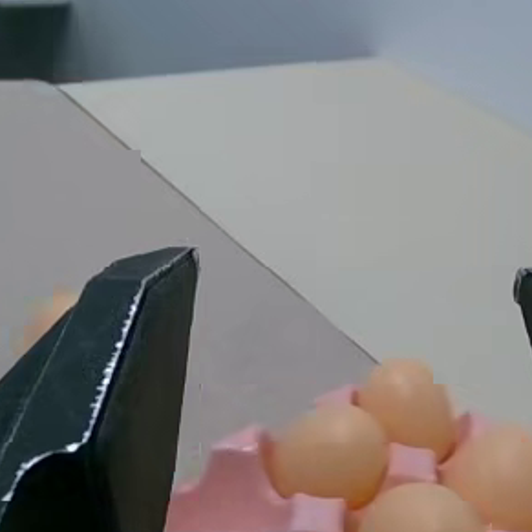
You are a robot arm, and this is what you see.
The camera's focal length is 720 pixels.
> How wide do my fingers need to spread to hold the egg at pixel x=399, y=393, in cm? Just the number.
4.2
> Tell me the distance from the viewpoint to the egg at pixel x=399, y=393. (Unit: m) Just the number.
0.275
